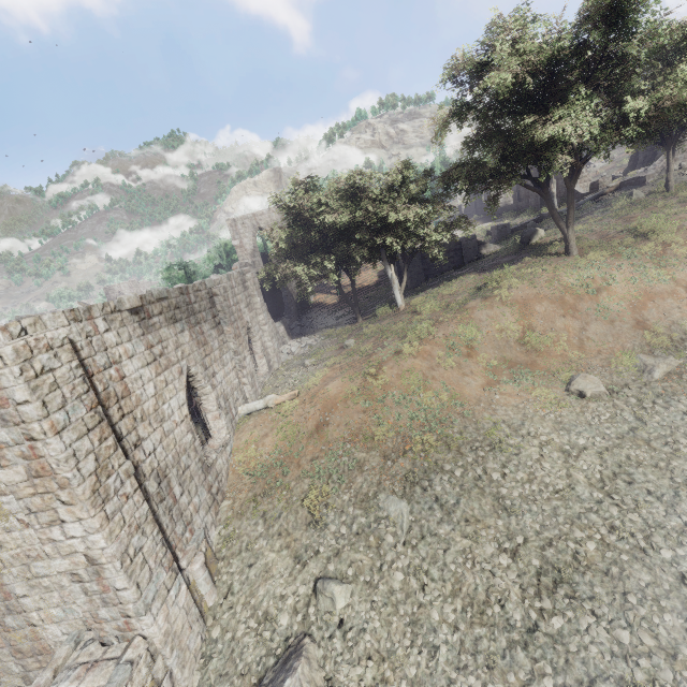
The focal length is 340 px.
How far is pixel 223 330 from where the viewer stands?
15.7 meters

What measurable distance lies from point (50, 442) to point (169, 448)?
3.71m

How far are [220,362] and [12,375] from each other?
27.8ft

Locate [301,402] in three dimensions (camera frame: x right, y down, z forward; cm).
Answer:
(-178, 245, 1438)

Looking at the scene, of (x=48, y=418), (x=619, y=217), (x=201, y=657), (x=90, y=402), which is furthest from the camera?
(x=619, y=217)

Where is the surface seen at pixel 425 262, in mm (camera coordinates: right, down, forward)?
(6888, -6798, 28812)

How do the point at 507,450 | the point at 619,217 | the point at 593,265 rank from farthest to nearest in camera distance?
the point at 619,217 → the point at 593,265 → the point at 507,450

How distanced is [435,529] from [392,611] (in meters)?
2.25

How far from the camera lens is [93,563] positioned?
22.9 feet

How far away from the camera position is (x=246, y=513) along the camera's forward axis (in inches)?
448

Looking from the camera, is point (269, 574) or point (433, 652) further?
point (269, 574)

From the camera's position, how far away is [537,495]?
380 inches

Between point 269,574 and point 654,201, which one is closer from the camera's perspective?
point 269,574

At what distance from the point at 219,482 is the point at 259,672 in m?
5.41

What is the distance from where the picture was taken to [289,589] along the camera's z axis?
30.2 ft

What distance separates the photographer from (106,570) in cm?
703

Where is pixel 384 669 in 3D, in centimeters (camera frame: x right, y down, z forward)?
(89, 699, 737)

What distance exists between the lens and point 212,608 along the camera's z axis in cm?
945

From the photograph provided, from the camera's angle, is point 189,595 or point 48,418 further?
point 189,595

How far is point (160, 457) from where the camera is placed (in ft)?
30.8

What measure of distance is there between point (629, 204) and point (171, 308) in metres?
29.1

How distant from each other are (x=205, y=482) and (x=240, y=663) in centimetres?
475

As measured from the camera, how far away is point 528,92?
15.4 meters
